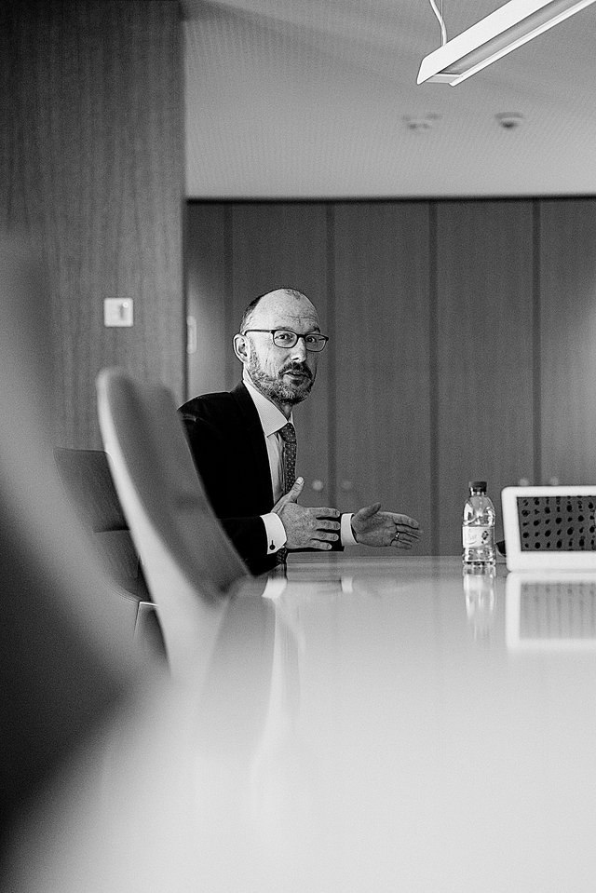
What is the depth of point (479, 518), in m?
3.933
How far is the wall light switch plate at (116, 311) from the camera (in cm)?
558.0
